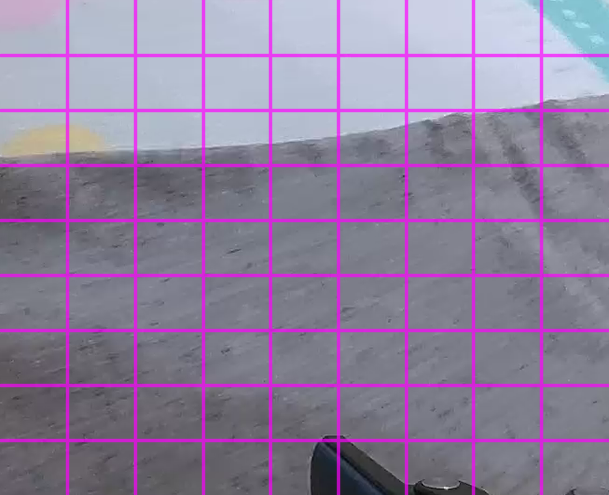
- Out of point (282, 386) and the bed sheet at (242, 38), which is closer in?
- Point (282, 386).
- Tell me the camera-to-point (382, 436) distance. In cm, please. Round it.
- 22 cm.
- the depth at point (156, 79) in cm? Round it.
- 30 cm.
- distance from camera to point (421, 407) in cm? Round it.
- 24 cm.
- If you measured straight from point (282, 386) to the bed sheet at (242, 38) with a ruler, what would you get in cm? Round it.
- 19 cm.
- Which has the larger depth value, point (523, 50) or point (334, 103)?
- Point (523, 50).
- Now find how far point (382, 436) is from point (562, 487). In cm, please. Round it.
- 8 cm.
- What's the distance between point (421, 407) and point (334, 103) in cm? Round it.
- 15 cm.
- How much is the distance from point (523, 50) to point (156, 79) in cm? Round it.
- 25 cm.
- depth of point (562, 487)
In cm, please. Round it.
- 24 cm.
